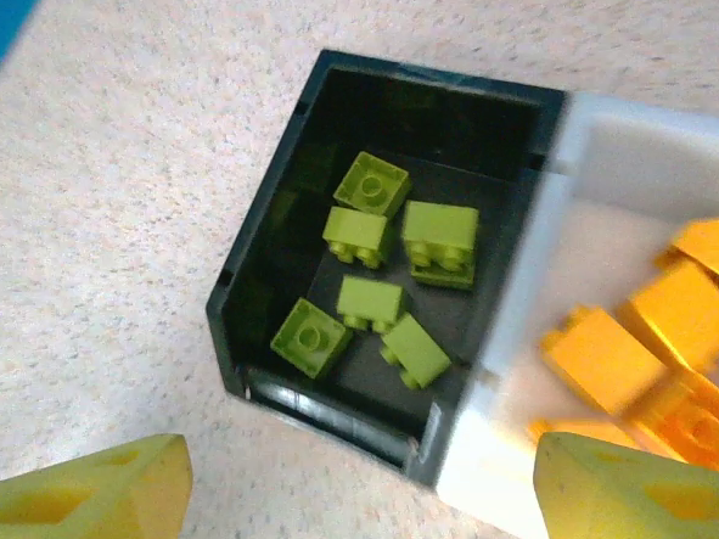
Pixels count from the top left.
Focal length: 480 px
- the black bin at column 237, row 314 distance from viewpoint: 23 centimeters.
- adjoining white bin in view: Yep.
- the point at column 622, row 43 depth from viewpoint: 28 centimeters.
- which nearer the point at column 318, row 253 vs the point at column 543, row 494: The point at column 543, row 494.
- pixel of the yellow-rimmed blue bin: No yellow-rimmed blue bin in this image.
